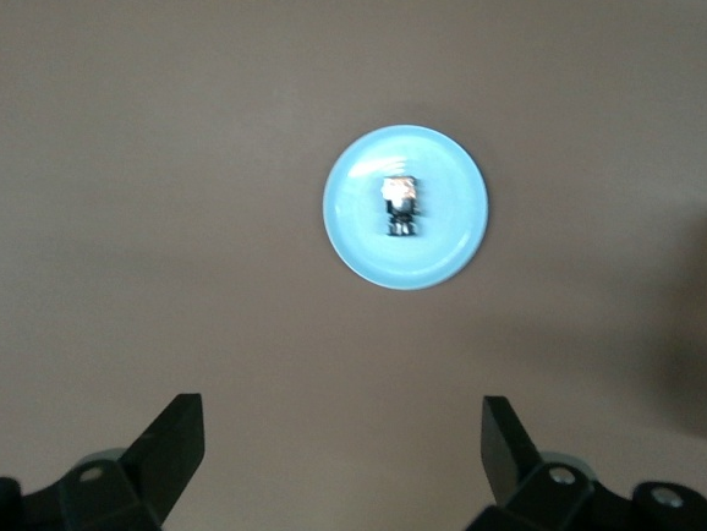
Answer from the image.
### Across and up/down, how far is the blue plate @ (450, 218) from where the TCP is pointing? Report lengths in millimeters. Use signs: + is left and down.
(-99, -57)

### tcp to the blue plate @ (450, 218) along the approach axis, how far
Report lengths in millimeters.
379

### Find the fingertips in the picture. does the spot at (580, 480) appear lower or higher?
lower

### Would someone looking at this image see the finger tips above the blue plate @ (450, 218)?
no

